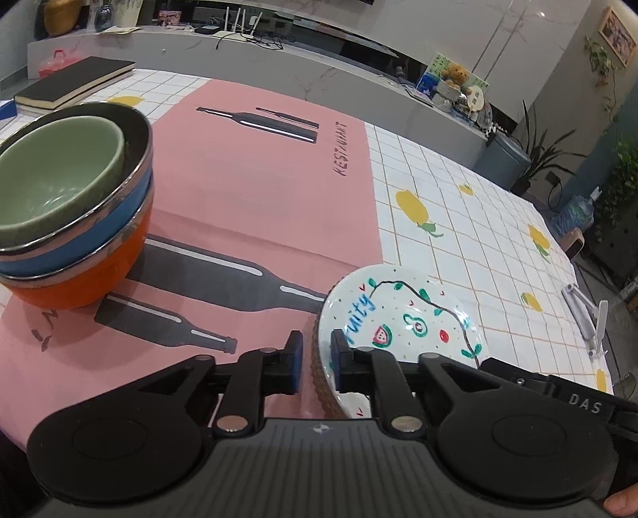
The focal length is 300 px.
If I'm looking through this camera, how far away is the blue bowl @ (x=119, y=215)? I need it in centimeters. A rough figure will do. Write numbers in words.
Twelve centimetres
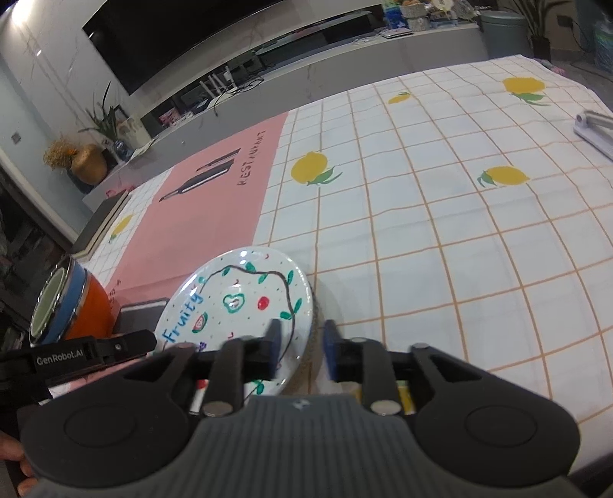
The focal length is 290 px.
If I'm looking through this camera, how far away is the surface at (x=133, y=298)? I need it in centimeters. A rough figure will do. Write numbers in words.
Thirty-four centimetres
